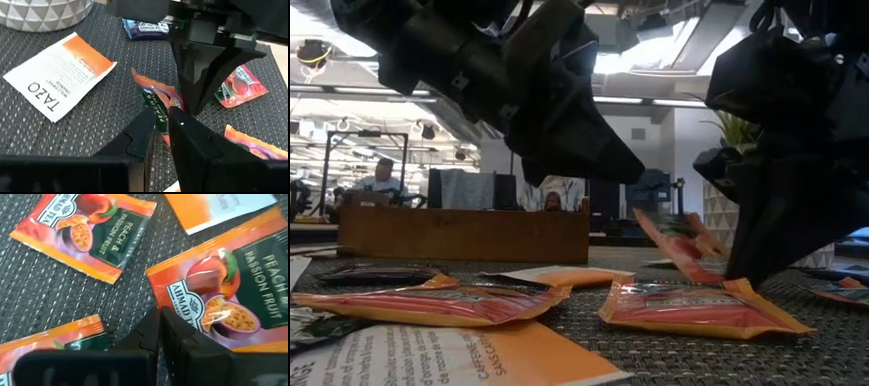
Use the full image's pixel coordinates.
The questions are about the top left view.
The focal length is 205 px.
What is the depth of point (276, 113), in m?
0.239
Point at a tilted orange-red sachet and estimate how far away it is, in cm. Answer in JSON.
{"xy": [155, 98], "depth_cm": 18.7}
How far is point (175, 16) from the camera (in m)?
0.164
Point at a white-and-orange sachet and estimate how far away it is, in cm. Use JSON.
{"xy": [62, 73], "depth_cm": 19.7}
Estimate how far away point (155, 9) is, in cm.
13.4
